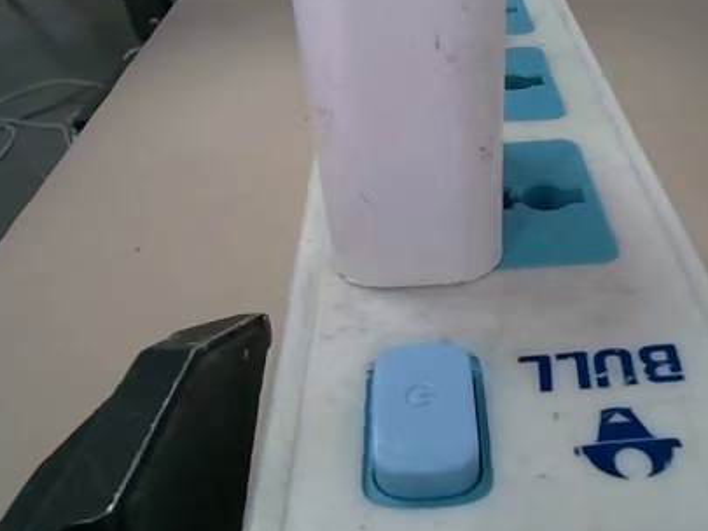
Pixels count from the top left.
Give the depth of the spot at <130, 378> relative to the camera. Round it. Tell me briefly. From where the picture was taken, the spot at <130, 378> is about 8cm away.
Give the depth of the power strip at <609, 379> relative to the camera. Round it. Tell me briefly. From where the picture was taken, the power strip at <609, 379> is about 7cm away.
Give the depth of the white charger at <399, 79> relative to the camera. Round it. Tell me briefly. From where the picture was taken, the white charger at <399, 79> is about 7cm away.
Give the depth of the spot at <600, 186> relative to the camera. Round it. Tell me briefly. From where the picture was taken, the spot at <600, 186> is about 10cm away.
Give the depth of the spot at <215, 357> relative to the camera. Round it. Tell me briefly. From where the picture was taken, the spot at <215, 357> is about 8cm away.
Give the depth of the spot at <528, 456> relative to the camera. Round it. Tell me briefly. From where the picture was taken, the spot at <528, 456> is about 7cm away.
